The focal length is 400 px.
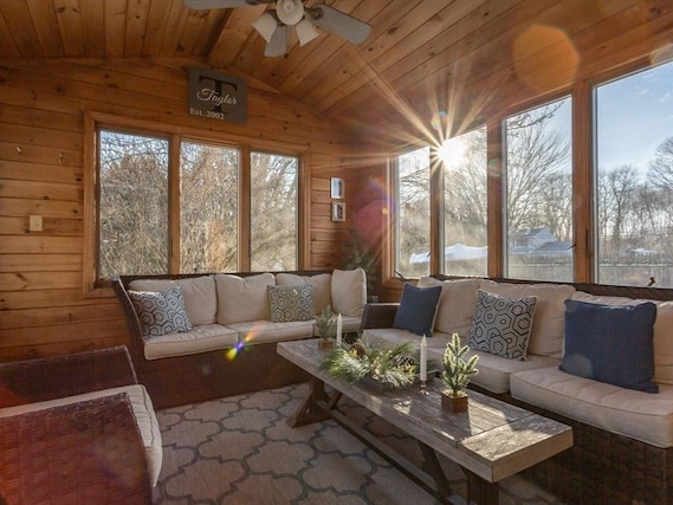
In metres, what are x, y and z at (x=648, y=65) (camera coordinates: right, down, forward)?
(2.05, -1.23, 2.59)

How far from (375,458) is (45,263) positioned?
315 cm

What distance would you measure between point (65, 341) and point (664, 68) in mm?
4981

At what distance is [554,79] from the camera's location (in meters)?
3.07

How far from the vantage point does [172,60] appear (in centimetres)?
398

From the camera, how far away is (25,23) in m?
2.92

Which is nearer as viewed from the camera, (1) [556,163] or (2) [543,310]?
(2) [543,310]

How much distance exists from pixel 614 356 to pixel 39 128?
4.44 meters

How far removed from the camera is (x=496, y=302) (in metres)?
2.64

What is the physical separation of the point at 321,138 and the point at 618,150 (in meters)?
3.09

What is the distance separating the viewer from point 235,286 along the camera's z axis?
3.83m

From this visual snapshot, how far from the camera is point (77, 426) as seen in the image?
3.91ft

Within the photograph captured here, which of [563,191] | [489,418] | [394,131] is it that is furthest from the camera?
[394,131]

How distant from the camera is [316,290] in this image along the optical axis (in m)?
4.24

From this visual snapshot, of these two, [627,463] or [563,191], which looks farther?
[563,191]

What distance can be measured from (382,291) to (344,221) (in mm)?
1000

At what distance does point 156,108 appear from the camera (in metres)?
3.93

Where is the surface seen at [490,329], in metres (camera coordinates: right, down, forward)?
(0.99, 0.50, 2.56)

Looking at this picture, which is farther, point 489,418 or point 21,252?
point 21,252

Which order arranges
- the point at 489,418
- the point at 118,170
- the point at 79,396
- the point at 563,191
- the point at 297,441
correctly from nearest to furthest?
1. the point at 489,418
2. the point at 79,396
3. the point at 297,441
4. the point at 563,191
5. the point at 118,170

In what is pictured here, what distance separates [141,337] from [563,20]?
3.66 m

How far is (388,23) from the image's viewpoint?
9.96ft

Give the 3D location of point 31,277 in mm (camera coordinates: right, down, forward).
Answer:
(-2557, 208, 3405)
